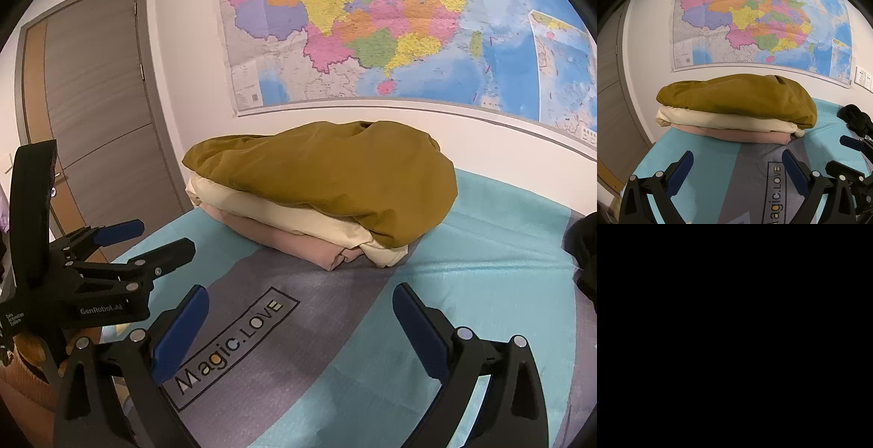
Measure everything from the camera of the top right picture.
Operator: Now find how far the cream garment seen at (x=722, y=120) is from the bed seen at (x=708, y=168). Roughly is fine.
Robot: It's about 11 centimetres.
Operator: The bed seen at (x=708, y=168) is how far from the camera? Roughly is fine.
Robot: Looks like 20 centimetres.
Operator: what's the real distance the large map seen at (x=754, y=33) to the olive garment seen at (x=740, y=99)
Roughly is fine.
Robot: Close to 30 centimetres.
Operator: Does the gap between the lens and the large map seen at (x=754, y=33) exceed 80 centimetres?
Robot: nope
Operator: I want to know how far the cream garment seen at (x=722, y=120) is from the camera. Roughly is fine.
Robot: Maybe 25 centimetres.
